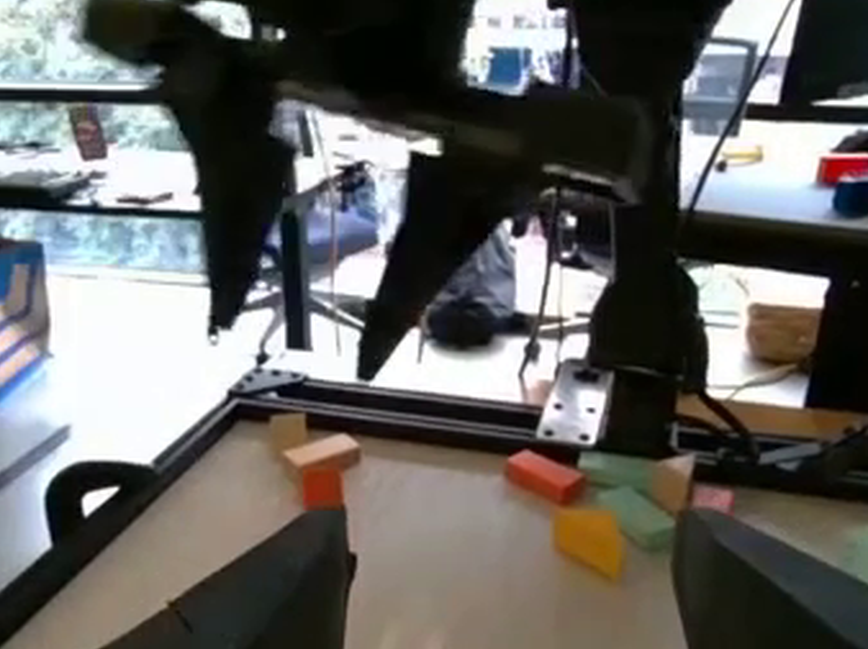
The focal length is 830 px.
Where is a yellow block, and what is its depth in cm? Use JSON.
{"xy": [586, 527], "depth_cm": 58.6}
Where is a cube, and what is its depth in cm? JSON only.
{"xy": [555, 483], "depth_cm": 64.8}
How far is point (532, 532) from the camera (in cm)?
61.8
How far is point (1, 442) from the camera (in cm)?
266.5
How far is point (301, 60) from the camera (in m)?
0.252
